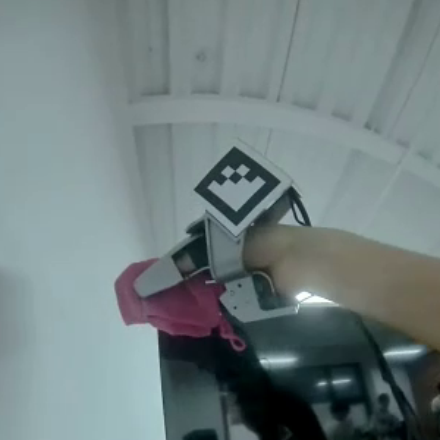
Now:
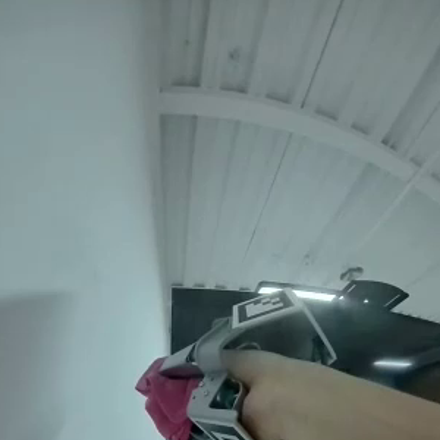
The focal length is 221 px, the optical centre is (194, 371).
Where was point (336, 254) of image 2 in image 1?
hidden
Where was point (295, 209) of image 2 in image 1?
hidden
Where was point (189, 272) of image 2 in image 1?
hidden
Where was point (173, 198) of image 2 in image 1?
[160, 212]
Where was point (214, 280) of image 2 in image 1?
hidden
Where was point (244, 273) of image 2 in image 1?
hidden
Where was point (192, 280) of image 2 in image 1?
hidden
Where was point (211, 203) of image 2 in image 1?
[199, 212]
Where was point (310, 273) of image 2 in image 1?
hidden
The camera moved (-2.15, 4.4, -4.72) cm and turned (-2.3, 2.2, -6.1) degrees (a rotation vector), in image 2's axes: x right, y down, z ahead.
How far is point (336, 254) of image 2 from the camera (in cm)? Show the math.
Same point in image 1: hidden, so can't triangulate
Depth by eye ≈ 164.6 cm
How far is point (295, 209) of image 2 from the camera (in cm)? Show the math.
Same point in image 1: hidden, so can't triangulate
Depth by eye ≈ 127.9 cm
